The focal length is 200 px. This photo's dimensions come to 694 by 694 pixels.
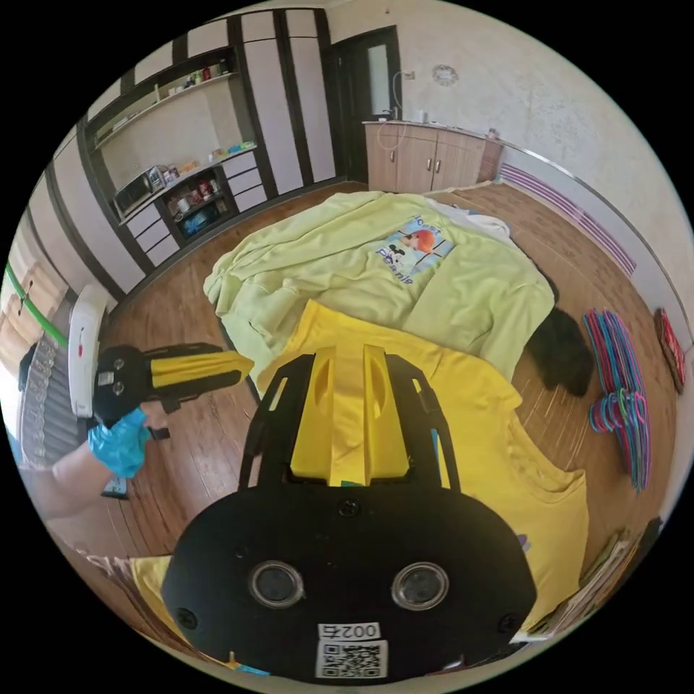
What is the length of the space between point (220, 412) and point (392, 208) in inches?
52.03

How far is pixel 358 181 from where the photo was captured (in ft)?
8.469

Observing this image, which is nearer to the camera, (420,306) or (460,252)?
(420,306)

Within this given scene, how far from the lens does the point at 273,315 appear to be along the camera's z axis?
13.07 inches

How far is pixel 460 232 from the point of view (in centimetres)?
46.4

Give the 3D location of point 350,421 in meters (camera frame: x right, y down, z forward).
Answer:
(0.001, 0.095, 0.258)

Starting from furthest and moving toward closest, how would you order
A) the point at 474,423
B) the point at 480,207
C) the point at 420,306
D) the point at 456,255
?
the point at 480,207 → the point at 456,255 → the point at 420,306 → the point at 474,423

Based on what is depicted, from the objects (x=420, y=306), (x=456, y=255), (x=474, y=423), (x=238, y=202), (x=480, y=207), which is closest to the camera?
(x=474, y=423)

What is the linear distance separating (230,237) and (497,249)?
9.196 feet

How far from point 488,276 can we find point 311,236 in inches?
17.30

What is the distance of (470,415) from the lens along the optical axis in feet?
0.855

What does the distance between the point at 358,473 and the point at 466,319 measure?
0.322 m

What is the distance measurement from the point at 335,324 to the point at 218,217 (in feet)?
10.623

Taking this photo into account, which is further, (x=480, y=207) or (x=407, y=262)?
(x=480, y=207)

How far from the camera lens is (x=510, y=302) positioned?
295mm

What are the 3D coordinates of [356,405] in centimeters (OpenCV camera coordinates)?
(1.0, 7.5, 26.5)

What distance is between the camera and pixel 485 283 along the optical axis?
13.22 inches

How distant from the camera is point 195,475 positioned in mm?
862

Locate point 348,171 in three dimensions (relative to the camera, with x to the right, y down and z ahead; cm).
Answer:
(-2.2, -290.7, 254.7)

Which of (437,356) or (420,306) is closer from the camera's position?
(437,356)

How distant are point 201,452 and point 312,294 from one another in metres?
1.233

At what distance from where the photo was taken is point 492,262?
14.82 inches

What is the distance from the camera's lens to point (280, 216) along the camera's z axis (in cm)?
217.5
